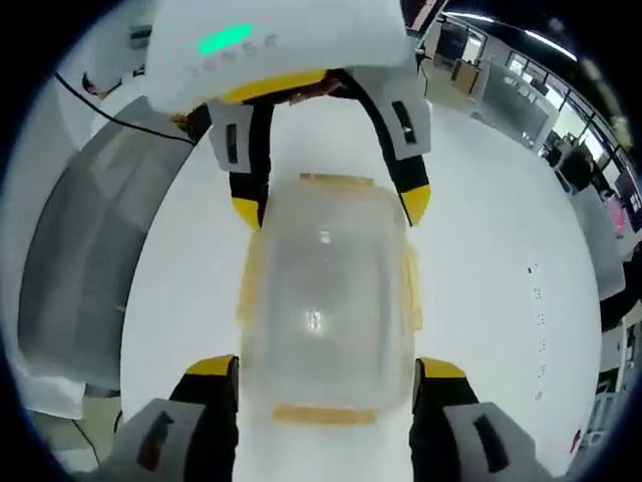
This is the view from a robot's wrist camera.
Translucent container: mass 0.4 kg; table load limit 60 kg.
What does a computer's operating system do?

It manages the computer's hardware and lets other programs run on it.

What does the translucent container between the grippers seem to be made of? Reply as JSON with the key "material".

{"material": "plastic"}

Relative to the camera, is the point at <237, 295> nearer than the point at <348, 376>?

No

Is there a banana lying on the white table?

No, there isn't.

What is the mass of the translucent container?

The translucent container has a mass of 0.4 kg.

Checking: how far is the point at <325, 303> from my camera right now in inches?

Roughly 7.1 inches

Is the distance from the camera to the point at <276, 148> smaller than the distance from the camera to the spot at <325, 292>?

No

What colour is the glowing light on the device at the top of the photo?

Green

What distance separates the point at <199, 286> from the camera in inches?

Roughly 7.9 inches

